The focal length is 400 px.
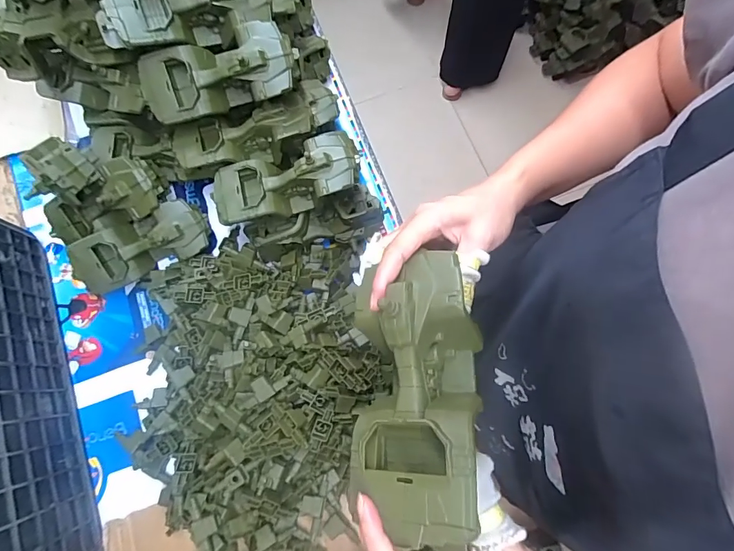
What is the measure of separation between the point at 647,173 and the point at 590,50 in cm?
140.6

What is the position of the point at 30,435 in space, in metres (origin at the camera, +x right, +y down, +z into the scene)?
(-0.379, 0.180, 0.444)

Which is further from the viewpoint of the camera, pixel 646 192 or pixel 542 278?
pixel 542 278

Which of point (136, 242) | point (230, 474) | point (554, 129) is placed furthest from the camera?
point (136, 242)

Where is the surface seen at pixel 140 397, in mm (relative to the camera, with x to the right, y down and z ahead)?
(-304, 164, 532)

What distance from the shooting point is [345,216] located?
51.1 centimetres

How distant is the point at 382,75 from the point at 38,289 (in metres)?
1.33

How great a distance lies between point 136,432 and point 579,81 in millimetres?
1665

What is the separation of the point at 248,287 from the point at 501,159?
132.2cm

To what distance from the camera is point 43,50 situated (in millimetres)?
478

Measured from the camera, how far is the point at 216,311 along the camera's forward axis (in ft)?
1.58

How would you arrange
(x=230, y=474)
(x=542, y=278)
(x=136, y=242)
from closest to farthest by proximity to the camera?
(x=542, y=278)
(x=230, y=474)
(x=136, y=242)

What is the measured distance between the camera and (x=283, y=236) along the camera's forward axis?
51.1 cm

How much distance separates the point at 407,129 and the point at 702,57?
140.9 centimetres

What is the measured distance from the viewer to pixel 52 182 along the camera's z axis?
0.46 meters

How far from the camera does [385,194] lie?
600mm

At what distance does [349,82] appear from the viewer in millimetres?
1479

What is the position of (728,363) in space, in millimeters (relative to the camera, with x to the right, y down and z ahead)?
(141, 34, 158)

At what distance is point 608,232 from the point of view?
20.7 cm

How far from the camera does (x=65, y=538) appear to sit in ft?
1.45

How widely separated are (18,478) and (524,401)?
1.666 feet

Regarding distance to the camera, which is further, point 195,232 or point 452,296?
point 195,232
